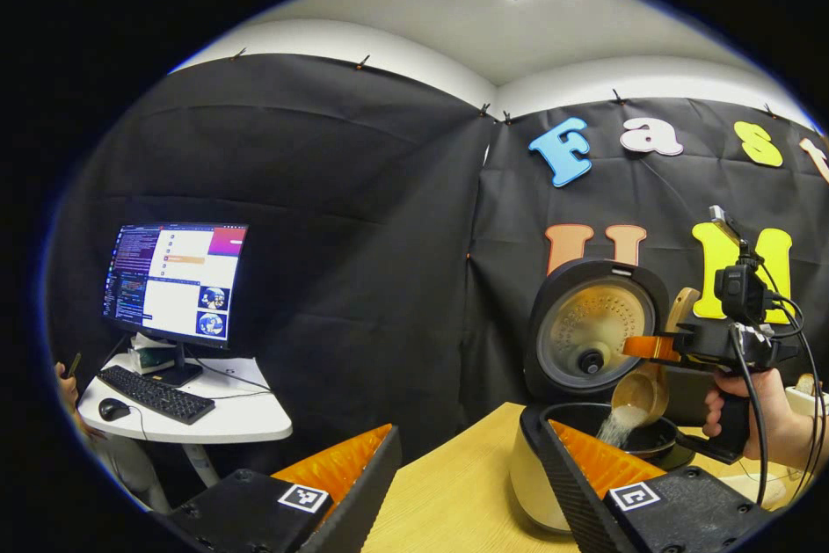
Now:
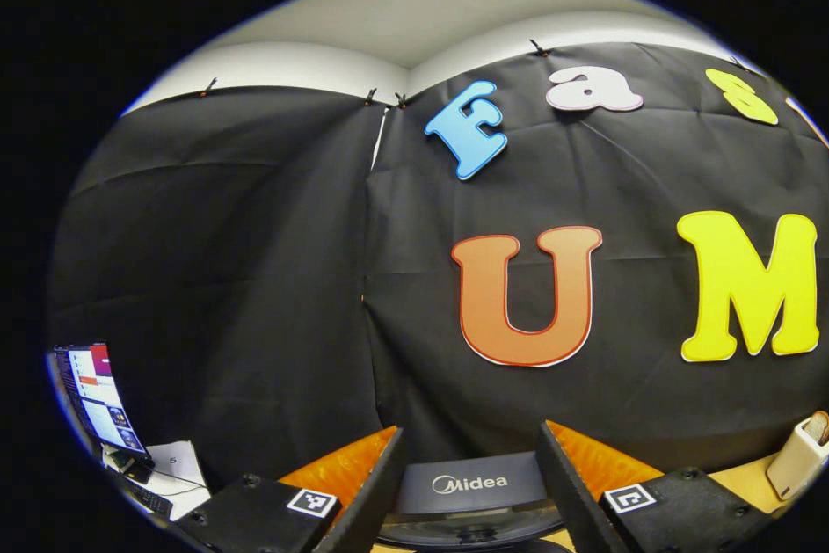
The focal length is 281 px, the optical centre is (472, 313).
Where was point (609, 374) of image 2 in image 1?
hidden
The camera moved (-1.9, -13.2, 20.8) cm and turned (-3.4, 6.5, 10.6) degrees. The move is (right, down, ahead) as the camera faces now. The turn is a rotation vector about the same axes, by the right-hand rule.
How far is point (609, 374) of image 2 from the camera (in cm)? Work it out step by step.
Match in image 1: hidden, so can't triangulate
Depth ≈ 41.0 cm
